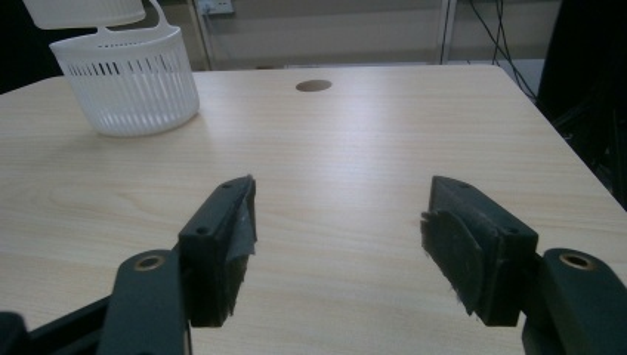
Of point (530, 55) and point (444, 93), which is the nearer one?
point (444, 93)

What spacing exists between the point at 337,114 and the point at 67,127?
33.1 cm

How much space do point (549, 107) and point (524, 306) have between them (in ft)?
4.663

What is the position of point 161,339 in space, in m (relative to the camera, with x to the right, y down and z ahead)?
(-0.022, 0.024, 0.047)

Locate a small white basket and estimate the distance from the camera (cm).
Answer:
[126,82], 31.3 cm

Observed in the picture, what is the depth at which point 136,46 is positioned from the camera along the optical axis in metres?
0.301

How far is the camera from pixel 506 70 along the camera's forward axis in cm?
145.9

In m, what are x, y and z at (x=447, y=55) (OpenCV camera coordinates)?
(0.632, -0.575, 1.506)

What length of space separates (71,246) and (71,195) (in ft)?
0.231

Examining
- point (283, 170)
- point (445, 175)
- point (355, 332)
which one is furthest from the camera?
point (283, 170)

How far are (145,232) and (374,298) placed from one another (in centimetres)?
16.0

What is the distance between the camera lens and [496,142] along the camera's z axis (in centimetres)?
27.8

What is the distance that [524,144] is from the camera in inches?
10.68

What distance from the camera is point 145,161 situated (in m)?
0.303

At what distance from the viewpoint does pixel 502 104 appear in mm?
338

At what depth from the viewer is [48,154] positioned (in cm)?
33.5

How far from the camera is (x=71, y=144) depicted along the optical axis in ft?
1.148

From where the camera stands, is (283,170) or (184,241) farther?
(283,170)
